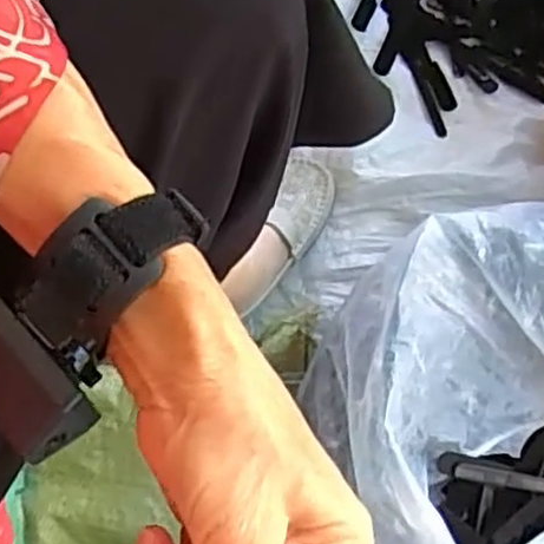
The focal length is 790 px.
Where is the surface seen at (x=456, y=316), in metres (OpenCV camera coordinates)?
(0.127, 0.029, 0.559)

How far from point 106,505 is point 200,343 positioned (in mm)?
424

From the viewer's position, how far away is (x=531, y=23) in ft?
2.565

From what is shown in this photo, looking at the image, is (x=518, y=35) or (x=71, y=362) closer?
(x=71, y=362)

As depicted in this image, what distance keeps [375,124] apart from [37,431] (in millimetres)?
294

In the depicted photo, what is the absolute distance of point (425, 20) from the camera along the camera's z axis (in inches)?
30.45

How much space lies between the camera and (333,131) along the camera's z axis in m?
0.484

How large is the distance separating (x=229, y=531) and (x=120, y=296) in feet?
0.260

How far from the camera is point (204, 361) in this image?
0.830ft

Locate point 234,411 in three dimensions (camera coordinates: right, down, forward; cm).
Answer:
(-1.2, 4.2, 24.7)

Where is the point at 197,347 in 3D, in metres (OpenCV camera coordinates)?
(-0.024, 0.023, 0.254)

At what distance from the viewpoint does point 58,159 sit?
0.862ft

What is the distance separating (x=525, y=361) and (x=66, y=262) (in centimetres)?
41.5

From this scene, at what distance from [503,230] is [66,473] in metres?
0.384

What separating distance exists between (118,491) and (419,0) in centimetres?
53.5

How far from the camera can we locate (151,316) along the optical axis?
10.31 inches

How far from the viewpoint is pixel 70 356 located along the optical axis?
0.276m

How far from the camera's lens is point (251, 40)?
1.043 ft

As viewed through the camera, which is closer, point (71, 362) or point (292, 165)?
point (71, 362)

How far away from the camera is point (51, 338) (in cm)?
28.0
